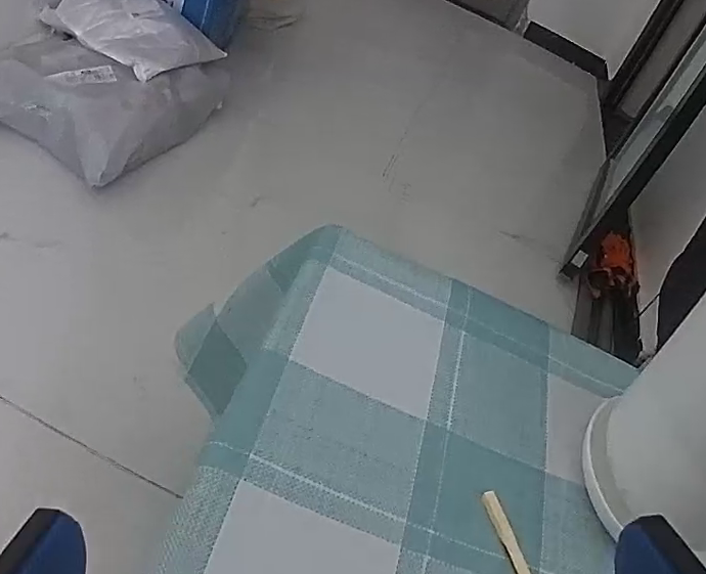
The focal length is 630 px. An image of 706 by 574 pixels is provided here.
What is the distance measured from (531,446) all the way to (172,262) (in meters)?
0.681

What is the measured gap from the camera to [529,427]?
32.8 centimetres

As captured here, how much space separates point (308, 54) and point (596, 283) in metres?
0.887

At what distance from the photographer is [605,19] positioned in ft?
7.060

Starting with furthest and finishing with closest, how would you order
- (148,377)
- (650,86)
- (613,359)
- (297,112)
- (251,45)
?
(650,86) > (251,45) > (297,112) > (148,377) > (613,359)

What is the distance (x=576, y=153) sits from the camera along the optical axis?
1651 millimetres

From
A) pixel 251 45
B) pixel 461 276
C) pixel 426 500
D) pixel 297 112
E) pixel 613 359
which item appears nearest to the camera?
pixel 426 500

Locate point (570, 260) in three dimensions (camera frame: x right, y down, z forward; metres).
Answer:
(0.414, -0.056, 1.157)

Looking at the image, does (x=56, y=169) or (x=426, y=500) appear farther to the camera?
(x=56, y=169)

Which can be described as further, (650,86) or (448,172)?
(650,86)

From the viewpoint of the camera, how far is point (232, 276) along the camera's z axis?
0.907 m

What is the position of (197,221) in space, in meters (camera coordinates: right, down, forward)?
(-0.241, -0.104, 0.963)

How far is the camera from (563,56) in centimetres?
228.9

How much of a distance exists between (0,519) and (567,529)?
56.3 cm

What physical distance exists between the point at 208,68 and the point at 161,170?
23.6cm

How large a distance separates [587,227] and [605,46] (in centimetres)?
141.2

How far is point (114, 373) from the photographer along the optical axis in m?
0.729

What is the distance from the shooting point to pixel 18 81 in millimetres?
888

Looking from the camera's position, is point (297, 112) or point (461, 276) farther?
point (297, 112)

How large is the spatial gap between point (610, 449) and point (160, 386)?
577mm

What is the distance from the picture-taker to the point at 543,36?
2270 millimetres

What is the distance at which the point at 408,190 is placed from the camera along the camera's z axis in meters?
1.221

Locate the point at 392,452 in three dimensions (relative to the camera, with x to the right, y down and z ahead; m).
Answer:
(0.018, 0.076, 0.284)
